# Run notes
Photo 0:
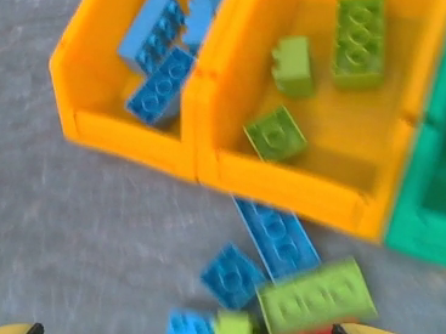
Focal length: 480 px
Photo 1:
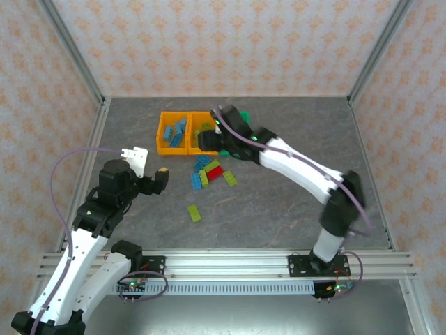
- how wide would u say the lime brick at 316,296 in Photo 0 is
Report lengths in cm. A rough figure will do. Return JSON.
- {"answer_cm": 3}
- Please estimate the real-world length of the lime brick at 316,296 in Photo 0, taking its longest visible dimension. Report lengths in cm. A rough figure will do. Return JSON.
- {"answer_cm": 6}
